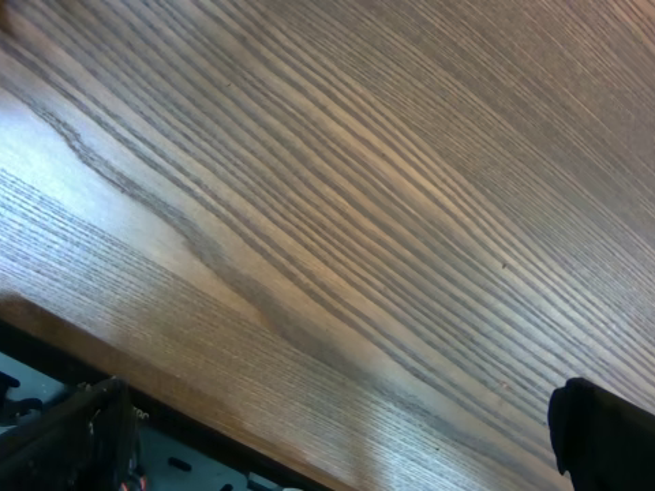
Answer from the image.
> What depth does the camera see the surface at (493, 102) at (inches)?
9.8
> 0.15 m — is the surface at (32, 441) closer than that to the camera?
yes
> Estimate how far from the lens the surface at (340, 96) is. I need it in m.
0.245
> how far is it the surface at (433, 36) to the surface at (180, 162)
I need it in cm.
15.6
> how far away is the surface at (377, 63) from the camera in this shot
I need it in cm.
24.0
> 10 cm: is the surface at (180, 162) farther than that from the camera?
yes
